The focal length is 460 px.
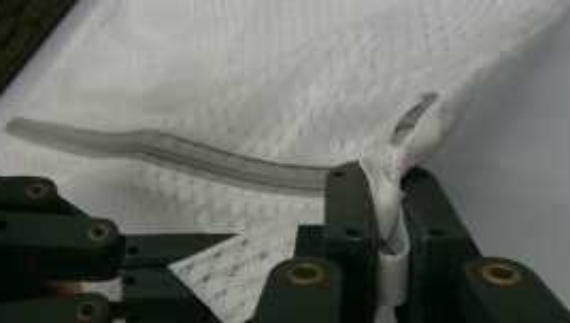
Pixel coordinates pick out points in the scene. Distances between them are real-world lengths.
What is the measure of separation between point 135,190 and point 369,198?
0.13 meters

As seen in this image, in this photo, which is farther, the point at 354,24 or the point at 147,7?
the point at 147,7

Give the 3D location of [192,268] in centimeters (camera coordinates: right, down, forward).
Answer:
(-1.9, 2.3, 10.1)

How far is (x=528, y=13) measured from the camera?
0.14 m

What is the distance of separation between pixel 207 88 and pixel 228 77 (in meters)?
0.01

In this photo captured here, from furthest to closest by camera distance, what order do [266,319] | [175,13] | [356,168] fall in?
[175,13] > [356,168] > [266,319]

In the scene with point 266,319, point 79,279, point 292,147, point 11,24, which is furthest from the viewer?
point 11,24

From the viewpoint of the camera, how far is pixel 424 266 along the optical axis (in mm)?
73

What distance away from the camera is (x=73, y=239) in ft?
0.41

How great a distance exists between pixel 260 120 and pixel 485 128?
8.1 cm

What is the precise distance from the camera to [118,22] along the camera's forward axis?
0.29 meters

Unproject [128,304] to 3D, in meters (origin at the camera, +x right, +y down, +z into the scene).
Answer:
(-0.032, 0.030, 0.100)

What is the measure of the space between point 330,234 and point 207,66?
0.16m

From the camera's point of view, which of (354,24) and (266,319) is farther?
(354,24)

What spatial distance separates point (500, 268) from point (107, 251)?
0.09 m

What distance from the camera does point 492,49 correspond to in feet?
0.43

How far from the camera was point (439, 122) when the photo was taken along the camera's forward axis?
110 millimetres

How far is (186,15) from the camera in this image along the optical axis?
10.14 inches

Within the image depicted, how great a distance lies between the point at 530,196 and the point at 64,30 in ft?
1.02

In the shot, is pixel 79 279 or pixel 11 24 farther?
pixel 11 24

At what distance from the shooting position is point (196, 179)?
0.583 ft

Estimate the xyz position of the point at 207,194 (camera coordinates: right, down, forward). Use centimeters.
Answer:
(-2.8, 1.2, 17.4)

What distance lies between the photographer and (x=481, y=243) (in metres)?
0.12
